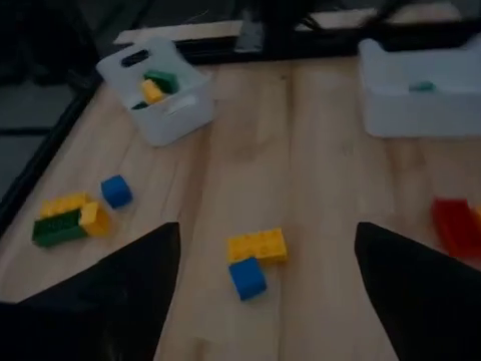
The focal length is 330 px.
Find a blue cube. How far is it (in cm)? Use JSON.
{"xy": [248, 277], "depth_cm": 32.9}
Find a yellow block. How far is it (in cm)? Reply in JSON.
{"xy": [94, 222], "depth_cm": 40.2}
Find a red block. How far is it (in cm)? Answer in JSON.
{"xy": [459, 231], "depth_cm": 33.4}
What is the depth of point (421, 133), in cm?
44.7
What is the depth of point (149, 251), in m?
0.082
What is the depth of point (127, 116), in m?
0.583
